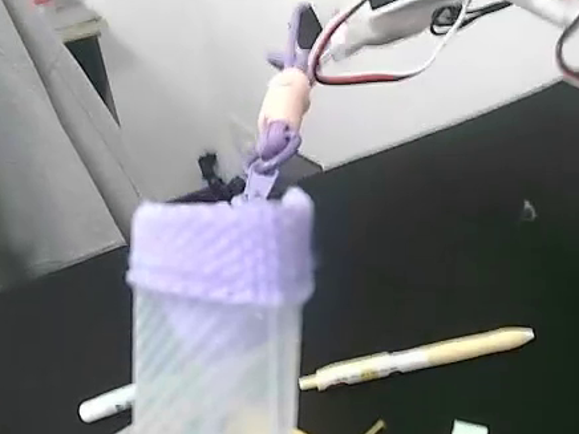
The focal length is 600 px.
A string stretched from the point at <328, 220> to the point at <450, 211> would measure 98 millimeters.
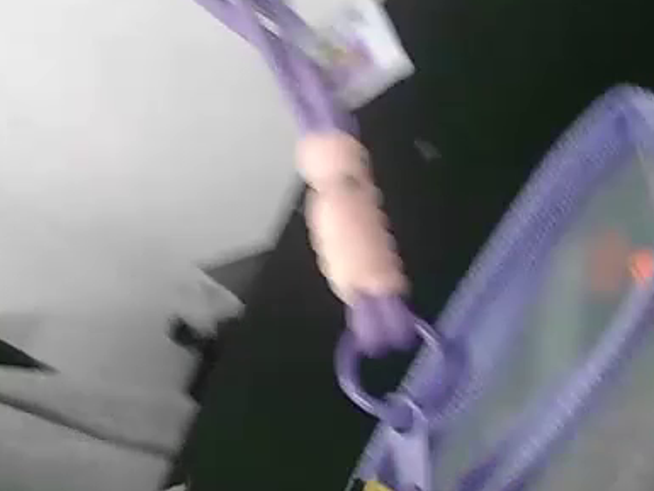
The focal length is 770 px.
A string stretched from the point at <614, 17> to the point at <568, 89> would measure 53 millimeters.
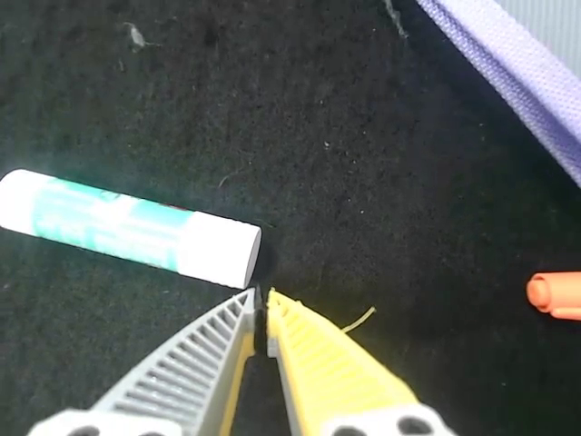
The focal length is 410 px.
A string stretched from the point at <183, 376> to the point at <240, 14> would measure 134 millimeters.
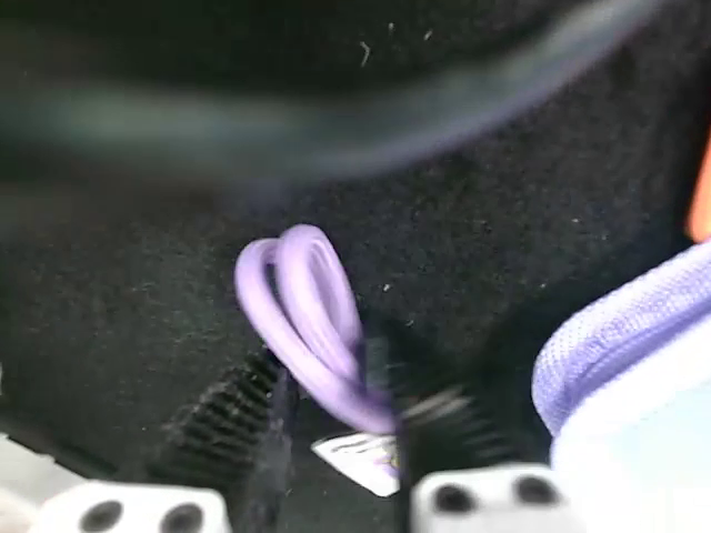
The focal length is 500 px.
A string stretched from the point at <350, 271> to the point at <167, 414> would measure 73 millimeters.
